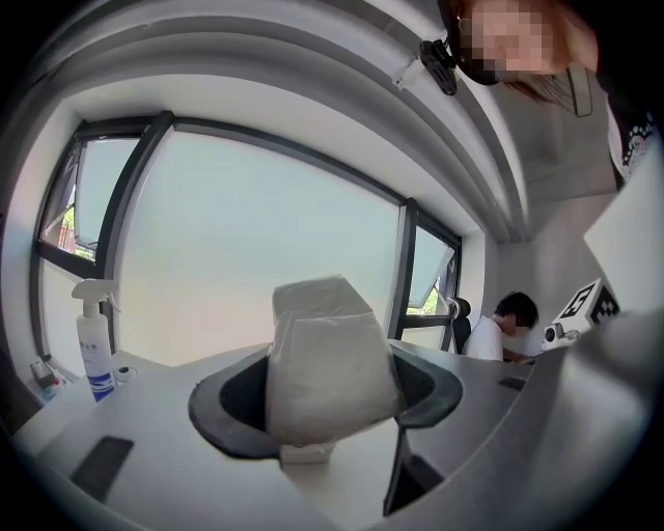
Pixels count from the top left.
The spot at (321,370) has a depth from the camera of 7.8 centimetres.
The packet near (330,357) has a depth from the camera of 8.2 centimetres.
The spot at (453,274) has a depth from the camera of 137.7 centimetres.
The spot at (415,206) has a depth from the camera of 103.9 centimetres.
